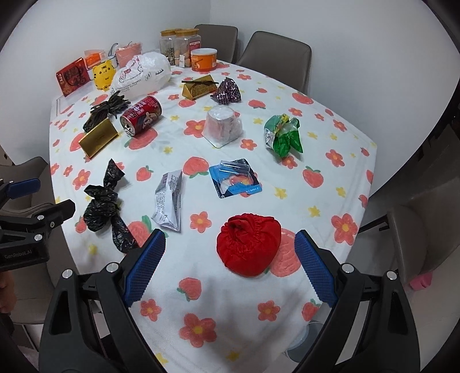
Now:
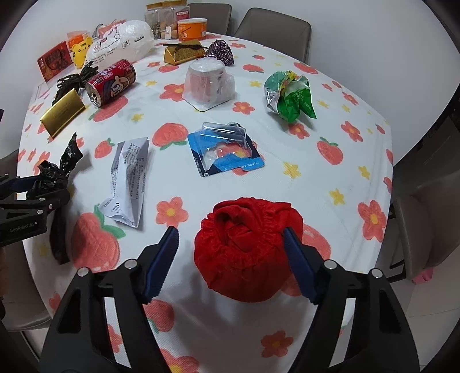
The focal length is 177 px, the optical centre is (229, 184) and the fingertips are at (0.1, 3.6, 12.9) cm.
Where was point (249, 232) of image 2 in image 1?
[247, 233]
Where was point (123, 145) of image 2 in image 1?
[167, 176]
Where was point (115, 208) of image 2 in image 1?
[161, 218]
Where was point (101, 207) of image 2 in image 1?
[152, 217]
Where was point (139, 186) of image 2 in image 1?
[177, 203]
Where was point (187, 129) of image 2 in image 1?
[207, 162]
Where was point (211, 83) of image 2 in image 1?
[225, 128]
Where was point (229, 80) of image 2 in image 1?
[238, 124]
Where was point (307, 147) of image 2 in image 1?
[294, 175]
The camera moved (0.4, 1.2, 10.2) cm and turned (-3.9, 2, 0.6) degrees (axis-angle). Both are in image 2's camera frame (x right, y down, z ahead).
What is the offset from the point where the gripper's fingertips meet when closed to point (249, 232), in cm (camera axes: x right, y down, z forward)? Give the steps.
Same point in image 1: (247, 233)
Lens distortion: too large to triangulate
Estimated depth ≈ 10.9 cm
Right of the camera ≈ 1.3 cm
Down from the camera ≈ 3.1 cm
Offset = (right, down, depth) - fingertips = (1.3, 3.1, 10.9) - (0.1, 3.6, 12.9) = (1.2, -0.5, -2.0) cm
If I closed now, would that point be between the fingertips? maybe
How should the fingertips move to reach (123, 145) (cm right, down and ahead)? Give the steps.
Same point in image 1: (167, 176)
Lens distortion: too large to triangulate
Estimated depth ≈ 15.8 cm
Right of the camera ≈ -11.2 cm
Down from the camera ≈ -4.0 cm
Offset = (right, down, depth) - fingertips = (-11.2, -4.0, 15.8) - (0.1, 3.6, 12.9) = (-11.3, -7.6, 2.9) cm
If I closed now, would that point be between the fingertips? no
